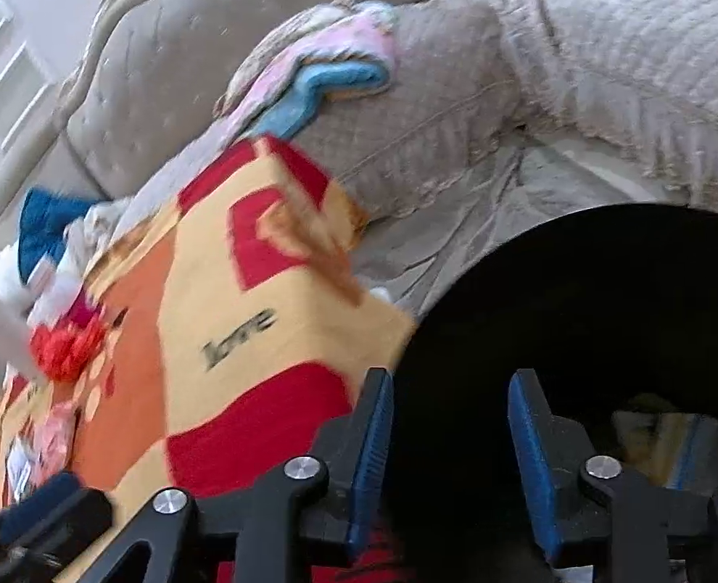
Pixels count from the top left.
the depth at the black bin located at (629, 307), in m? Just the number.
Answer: 0.213
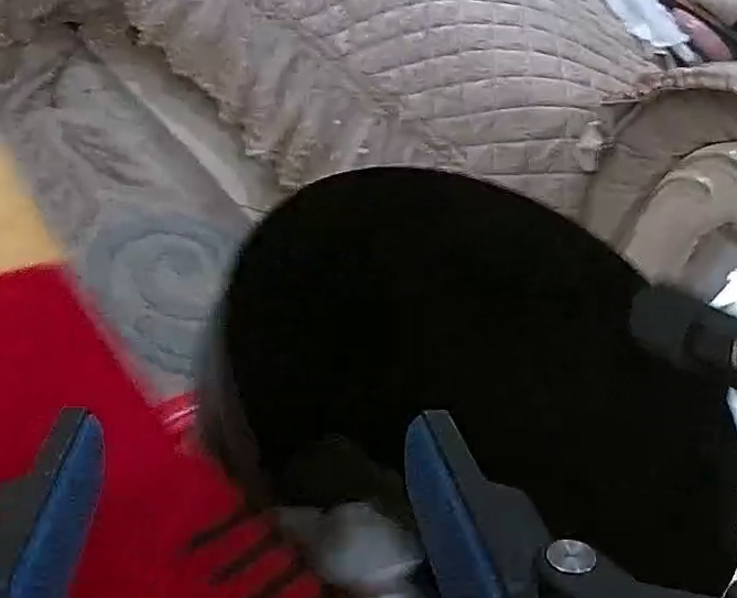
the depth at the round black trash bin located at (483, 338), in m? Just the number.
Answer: 0.311
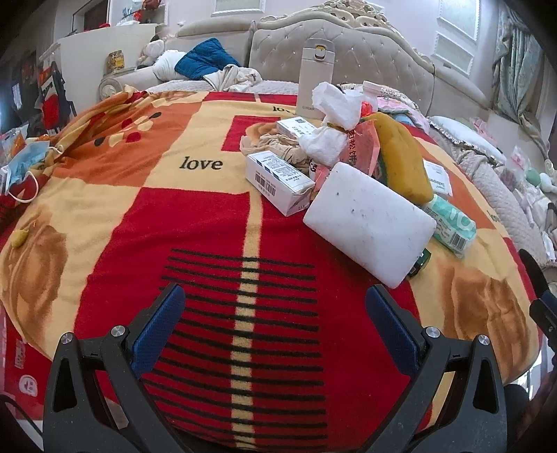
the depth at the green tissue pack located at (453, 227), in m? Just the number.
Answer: 0.171
